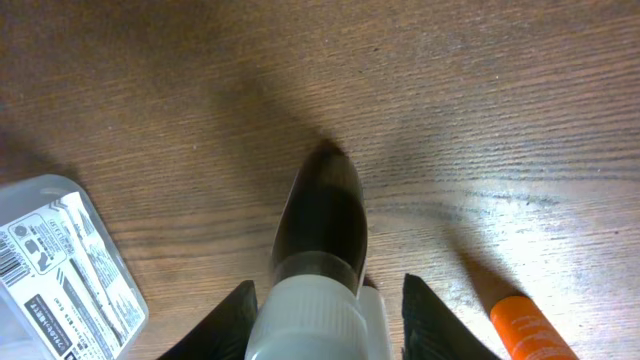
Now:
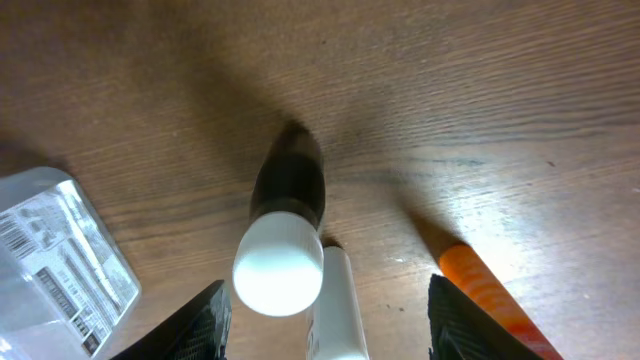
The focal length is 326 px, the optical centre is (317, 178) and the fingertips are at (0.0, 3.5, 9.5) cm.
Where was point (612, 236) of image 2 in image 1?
out of view
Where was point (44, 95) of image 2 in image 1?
[57, 95]
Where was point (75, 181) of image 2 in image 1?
[84, 192]
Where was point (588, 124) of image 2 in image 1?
out of view
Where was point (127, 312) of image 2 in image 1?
[130, 341]
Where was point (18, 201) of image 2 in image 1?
[15, 217]
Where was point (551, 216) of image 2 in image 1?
[638, 272]
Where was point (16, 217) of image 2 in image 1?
[9, 236]
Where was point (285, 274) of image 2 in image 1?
out of view
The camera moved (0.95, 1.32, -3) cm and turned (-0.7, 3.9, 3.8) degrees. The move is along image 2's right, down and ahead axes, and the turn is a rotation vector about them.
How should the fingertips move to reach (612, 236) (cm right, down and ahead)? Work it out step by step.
Same point in image 1: out of view, so can't triangulate
Depth by eye ≈ 23.2 cm
Right of the camera ≈ 21.3 cm
Down from the camera ≈ 4.2 cm
From the fingertips = (right, down, depth) − fingertips = (21.3, 4.2, 23.2) − (0.0, 3.5, 9.5) = (21.3, 0.7, 13.7) cm
Between the fingers? no
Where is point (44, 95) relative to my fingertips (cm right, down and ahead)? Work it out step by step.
Same point in image 1: (57, 95)
Lens distortion: small
With the camera's turn undone = (57, 95) rotated by (0.7, -3.9, -3.8) degrees = (12, 105)
Parallax in x = 12 − 44 = -32 px
Pixels from centre = 12 − 317 = -305 px
Depth = (focal length × move right − pixels from centre × move ahead) / parallax = (326 × 0.95 − (-305) × (-3)) / (-32) = (309.7 − 915) / (-32) = -605.3 / (-32) = 18.9 cm
Right of the camera ≈ -16.0 cm
Down from the camera ≈ -4.9 cm
From the fingertips = (right, down, depth) − fingertips = (-16.0, -4.9, 18.9) − (0.0, 3.5, 9.5) = (-16.0, -8.4, 9.4) cm
Between the fingers? no
